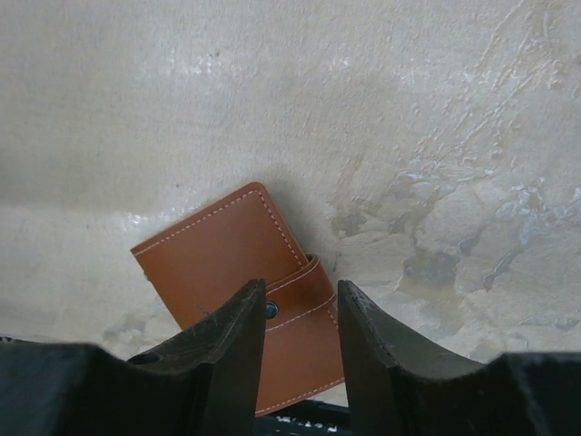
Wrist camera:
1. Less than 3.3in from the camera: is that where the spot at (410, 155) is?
No.
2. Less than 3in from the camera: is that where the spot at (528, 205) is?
No.
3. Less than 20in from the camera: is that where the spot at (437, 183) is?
Yes.
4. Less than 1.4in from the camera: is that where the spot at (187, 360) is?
No.
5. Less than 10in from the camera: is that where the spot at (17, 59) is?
Yes.
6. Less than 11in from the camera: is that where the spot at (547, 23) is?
Yes.
